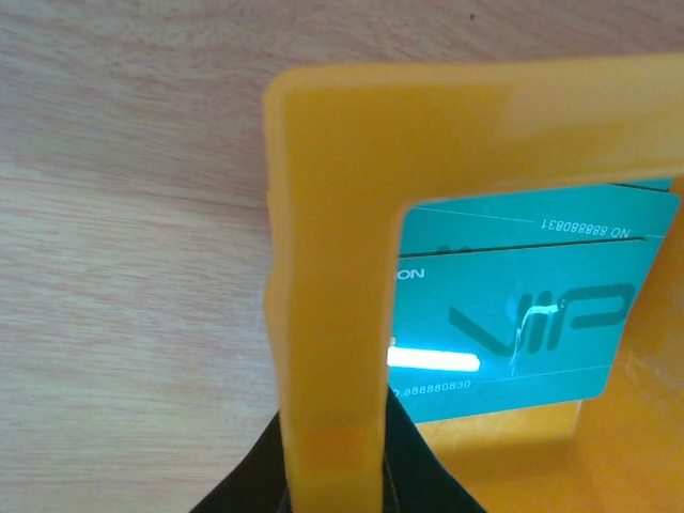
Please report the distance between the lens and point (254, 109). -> That's 10.6 centimeters.
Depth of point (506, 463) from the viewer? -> Roughly 15.9 centimeters.
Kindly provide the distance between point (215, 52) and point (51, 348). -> About 9.8 centimeters.
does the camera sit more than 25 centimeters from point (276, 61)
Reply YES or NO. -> NO.
